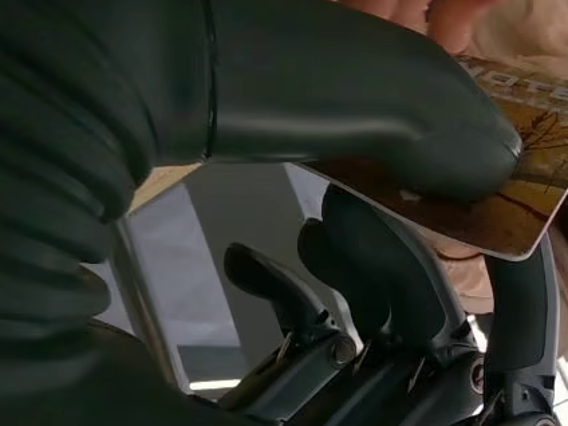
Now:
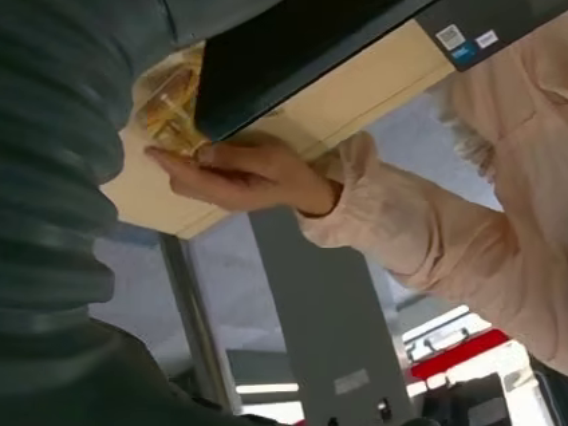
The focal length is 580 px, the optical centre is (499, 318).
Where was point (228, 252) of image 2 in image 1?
[174, 243]
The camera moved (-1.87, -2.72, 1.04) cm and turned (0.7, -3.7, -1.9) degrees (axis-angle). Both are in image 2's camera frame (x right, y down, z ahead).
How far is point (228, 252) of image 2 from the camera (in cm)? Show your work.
Same point in image 1: (174, 243)
Lens distortion: small
Without the rotation = (174, 243) rotated by (-0.7, 3.7, 1.9) degrees = (224, 243)
Disparity in y = 243 - 252 = -9 px, too small to triangulate
Estimated depth: about 206.1 cm
